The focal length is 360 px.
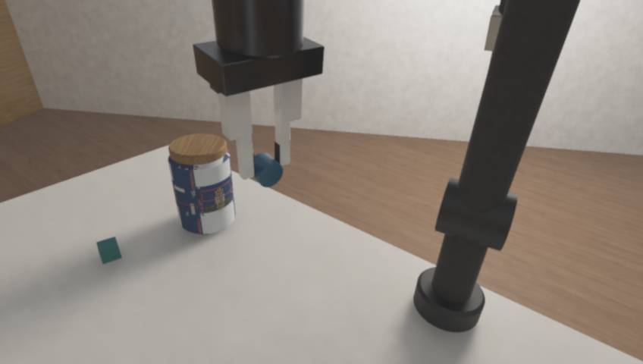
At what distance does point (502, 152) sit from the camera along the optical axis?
0.315 metres

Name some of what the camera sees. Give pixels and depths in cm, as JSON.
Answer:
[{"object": "cylinder", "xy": [267, 170], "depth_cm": 37.0}, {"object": "block", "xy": [108, 249], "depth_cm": 49.6}, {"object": "jar", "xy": [202, 183], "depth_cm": 51.5}]

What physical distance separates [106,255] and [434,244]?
4.734 feet

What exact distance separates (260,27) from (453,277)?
1.082 feet

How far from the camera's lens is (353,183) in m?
2.118

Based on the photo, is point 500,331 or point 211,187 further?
point 211,187

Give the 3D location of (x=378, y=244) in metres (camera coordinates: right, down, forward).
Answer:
(0.090, 0.098, 0.564)

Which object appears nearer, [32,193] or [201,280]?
[201,280]

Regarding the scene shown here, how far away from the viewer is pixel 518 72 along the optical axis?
27.5cm

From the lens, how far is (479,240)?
0.369 m

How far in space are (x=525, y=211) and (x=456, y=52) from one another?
1172 mm

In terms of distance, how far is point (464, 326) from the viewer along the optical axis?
421 millimetres

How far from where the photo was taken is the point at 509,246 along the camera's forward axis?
168.1 cm

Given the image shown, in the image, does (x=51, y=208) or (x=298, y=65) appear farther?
(x=51, y=208)

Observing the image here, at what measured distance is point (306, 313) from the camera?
444mm

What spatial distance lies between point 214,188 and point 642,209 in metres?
2.459

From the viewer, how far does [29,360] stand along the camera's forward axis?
1.236 feet

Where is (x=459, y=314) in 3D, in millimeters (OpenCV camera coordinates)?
(159, 152, 412)
